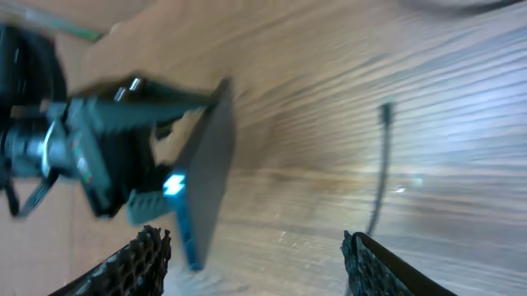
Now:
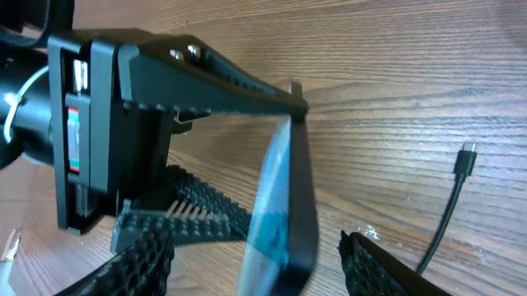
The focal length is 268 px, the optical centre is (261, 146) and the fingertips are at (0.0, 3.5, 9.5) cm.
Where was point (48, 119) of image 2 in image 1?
[64, 153]
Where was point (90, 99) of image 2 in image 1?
[81, 133]
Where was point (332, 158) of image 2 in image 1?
[296, 140]
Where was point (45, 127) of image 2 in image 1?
[64, 158]
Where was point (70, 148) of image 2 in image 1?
[80, 168]
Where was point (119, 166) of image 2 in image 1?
[117, 172]
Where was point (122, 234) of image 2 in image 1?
[131, 210]
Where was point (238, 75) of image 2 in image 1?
[174, 89]
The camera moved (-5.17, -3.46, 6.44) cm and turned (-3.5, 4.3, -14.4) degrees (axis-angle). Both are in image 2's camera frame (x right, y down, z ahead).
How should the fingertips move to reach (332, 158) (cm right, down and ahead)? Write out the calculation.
Match in image 1: (296, 140)
Lens distortion: small
With the camera's turn undone = (296, 140) rotated by (3.5, -4.3, 14.4) degrees = (278, 130)
Disparity in x = 278 - 332 = -54 px
Pixels from centre = 278 - 261 = 17 px
Depth = (focal length × move right - pixels from centre × move ahead) / disparity = (268 × (-5.17) - 17 × 6.44) / (-54) = (-1385.56 - 109.48) / (-54) = -1495.04 / (-54) = 27.7 cm
Right of the camera = (x - centre x) × depth / focal length = (332 - 261) × 27.7 / 268 = 7.3 cm
Down from the camera = (y - centre y) × depth / focal length = (158 - 146) × 27.7 / 268 = 1.2 cm
Offset = (right, down, depth) - fingertips = (7.3, 1.2, 27.7) - (0.0, 3.5, 9.5) = (7.3, -2.3, 18.2) cm
Between the fingers? no
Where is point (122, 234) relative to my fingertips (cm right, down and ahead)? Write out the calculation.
Match in image 1: (131, 210)
Lens distortion: small
With the camera's turn undone = (131, 210) rotated by (3.5, -4.3, 14.4) degrees = (96, 158)
Disparity in y = 158 - 234 = -76 px
Pixels from centre = 158 - 146 = 12 px
Depth = (focal length × move down - pixels from centre × move ahead) / disparity = (268 × (-3.46) - 12 × 6.44) / (-76) = (-927.28 - 77.28) / (-76) = -1004.56 / (-76) = 13.2 cm
Right of the camera = (x - centre x) × depth / focal length = (122 - 261) × 13.2 / 268 = -6.8 cm
Down from the camera = (y - centre y) × depth / focal length = (234 - 146) × 13.2 / 268 = 4.3 cm
Offset = (right, down, depth) - fingertips = (-6.8, 4.3, 13.2) - (0.0, 3.5, 9.5) = (-6.8, 0.8, 3.7) cm
Between the fingers? no
